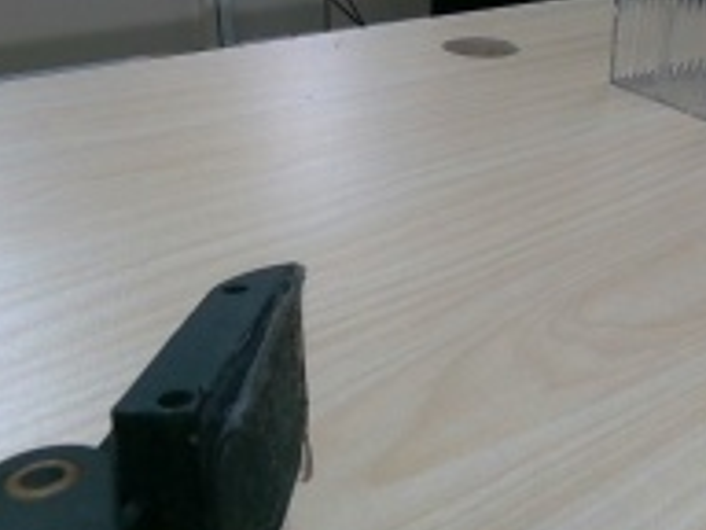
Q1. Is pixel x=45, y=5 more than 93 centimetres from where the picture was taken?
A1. Yes

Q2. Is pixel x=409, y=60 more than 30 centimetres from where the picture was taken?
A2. Yes

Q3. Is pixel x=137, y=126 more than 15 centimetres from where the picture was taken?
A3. Yes

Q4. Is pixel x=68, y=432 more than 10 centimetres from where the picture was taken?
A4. Yes

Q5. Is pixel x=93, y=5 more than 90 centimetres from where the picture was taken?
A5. Yes

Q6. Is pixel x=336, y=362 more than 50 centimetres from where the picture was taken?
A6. No

